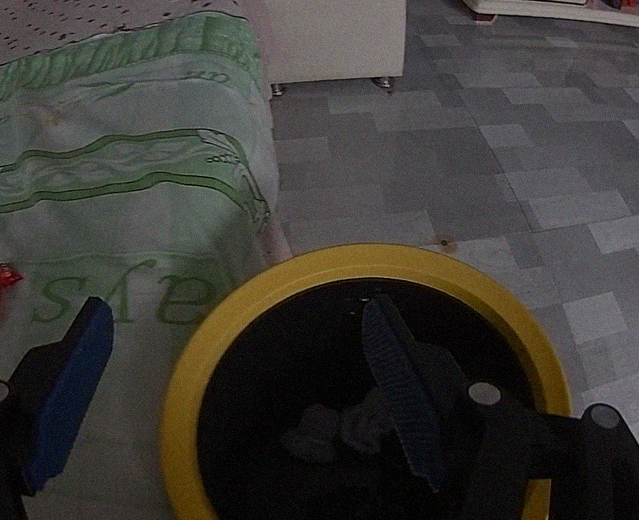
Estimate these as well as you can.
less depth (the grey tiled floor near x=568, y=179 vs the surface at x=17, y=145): surface at x=17, y=145
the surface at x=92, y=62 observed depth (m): 0.623
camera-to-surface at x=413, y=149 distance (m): 1.182
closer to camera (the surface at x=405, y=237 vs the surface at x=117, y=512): surface at x=117, y=512
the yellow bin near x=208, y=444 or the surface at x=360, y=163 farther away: surface at x=360, y=163
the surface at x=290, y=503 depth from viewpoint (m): 0.285
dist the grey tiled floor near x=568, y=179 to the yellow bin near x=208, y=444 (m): 1.164
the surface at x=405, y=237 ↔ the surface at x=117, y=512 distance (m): 0.845
